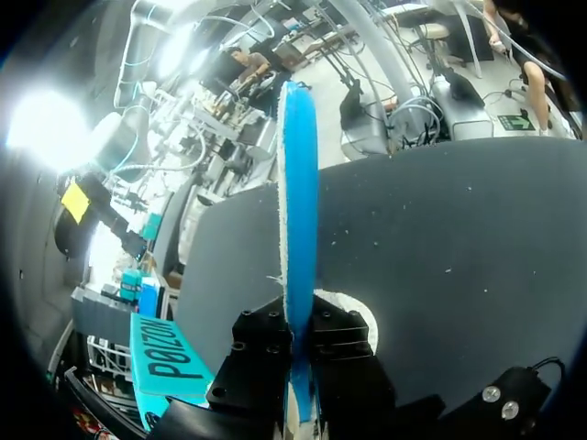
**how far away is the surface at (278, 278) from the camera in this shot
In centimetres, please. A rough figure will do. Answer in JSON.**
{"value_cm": 24}

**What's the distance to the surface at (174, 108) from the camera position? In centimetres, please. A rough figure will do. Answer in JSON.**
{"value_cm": 119}

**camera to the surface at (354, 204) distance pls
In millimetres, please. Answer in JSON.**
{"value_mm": 206}

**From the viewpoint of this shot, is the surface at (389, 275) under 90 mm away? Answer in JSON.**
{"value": false}

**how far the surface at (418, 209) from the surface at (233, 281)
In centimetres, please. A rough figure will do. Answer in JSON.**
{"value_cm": 30}

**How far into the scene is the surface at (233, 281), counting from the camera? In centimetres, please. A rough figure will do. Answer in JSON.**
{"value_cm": 31}

